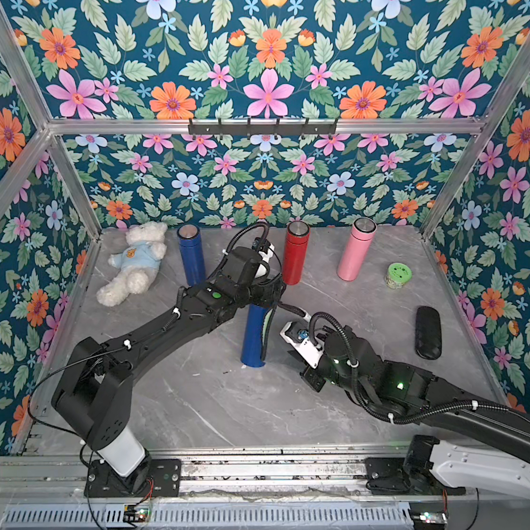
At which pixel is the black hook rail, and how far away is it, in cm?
(219, 129), 93.6 cm
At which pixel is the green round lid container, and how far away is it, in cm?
(398, 274), 104.5 cm
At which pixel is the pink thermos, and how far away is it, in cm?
(363, 229), 93.3 cm
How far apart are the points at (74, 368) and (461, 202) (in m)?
1.15
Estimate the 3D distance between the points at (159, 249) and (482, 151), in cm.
96.5
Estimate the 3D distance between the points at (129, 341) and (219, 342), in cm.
49.8
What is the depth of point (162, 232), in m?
1.10
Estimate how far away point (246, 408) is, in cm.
85.0
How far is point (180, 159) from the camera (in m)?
1.05
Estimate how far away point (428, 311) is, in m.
1.00
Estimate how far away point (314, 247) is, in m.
1.18
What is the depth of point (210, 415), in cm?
84.4
